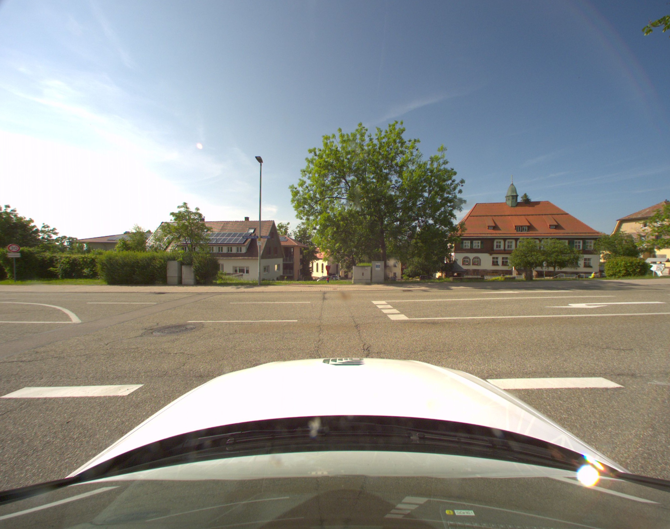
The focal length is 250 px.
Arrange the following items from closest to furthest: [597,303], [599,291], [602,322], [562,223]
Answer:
[602,322] → [597,303] → [599,291] → [562,223]

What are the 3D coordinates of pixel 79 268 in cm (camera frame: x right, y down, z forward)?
(-2345, 49, 2262)

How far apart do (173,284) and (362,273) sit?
12.0 metres

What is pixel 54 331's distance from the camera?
5959mm

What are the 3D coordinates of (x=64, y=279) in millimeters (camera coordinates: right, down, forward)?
(-25576, 1485, 23264)

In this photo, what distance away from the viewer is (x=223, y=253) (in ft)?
130

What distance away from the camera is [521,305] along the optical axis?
28.2ft

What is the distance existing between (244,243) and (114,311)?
105 ft

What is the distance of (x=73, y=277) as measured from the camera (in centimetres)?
2315

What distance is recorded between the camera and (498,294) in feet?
37.0

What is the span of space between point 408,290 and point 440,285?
2.63m

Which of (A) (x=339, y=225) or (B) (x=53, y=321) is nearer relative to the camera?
(B) (x=53, y=321)

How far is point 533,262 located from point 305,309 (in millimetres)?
51519

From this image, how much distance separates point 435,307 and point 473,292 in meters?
5.07

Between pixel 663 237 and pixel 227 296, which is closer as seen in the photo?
pixel 227 296

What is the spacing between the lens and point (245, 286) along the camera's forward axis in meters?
15.0

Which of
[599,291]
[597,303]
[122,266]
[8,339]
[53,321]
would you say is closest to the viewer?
[8,339]

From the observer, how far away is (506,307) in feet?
27.1

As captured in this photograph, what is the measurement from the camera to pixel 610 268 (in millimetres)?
23840

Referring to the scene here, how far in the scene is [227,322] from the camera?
6.52 metres

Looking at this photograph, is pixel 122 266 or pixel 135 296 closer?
pixel 135 296

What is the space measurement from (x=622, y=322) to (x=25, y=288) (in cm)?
3041

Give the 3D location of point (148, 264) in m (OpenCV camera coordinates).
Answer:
(-12.14, 0.06, 15.90)
